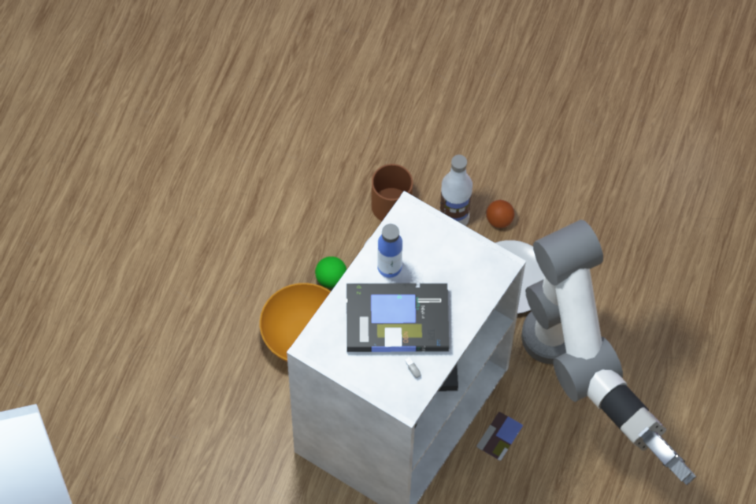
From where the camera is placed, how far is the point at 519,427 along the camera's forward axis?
4037mm

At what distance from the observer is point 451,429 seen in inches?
158.40

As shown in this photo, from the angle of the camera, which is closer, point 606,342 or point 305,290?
point 606,342

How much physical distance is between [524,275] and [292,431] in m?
0.562

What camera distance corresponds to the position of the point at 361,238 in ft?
13.826

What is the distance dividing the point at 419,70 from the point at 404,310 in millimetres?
921

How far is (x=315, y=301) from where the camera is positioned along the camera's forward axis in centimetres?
412.5

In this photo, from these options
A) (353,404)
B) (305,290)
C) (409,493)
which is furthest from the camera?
(305,290)

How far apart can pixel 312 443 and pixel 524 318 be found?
0.520 m

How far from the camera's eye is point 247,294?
13.636ft

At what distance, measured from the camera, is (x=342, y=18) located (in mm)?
4443

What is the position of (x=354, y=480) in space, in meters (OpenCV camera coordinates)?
(-0.043, 0.426, 3.938)

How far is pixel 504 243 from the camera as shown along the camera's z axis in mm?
4189

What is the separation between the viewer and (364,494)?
13.024 ft

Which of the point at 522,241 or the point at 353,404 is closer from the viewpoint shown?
the point at 353,404

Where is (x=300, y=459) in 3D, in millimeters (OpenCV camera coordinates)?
(-147, 393, 4005)

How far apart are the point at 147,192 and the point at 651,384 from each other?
1076 millimetres
